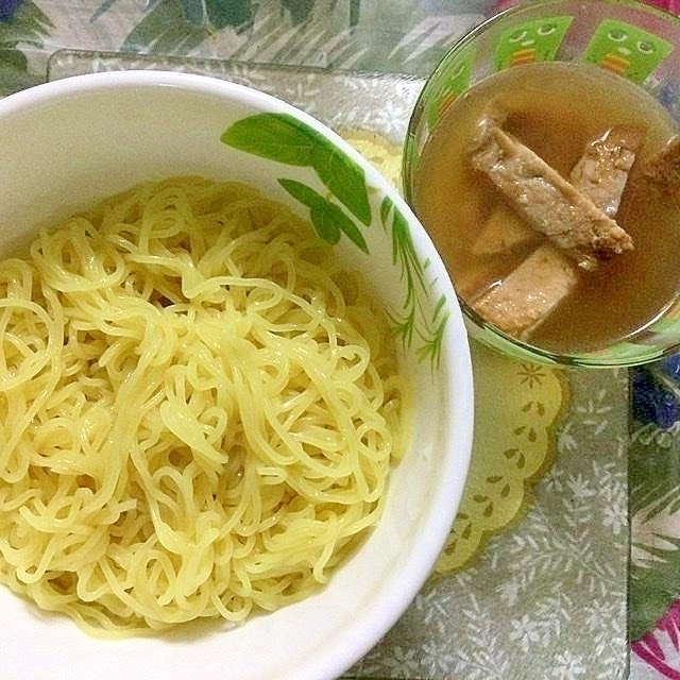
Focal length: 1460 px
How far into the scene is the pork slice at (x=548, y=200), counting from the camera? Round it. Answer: Maybe 0.44 meters.
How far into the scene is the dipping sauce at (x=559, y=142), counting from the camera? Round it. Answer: Maybe 0.45 meters.
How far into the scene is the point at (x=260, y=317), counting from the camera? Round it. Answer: Maybe 0.41 meters.
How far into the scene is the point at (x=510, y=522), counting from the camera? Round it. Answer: Maybe 0.45 meters.
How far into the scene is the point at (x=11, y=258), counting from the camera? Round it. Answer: Maybe 0.42 meters.
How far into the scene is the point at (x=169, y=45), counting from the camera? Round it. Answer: Maybe 0.47 meters.
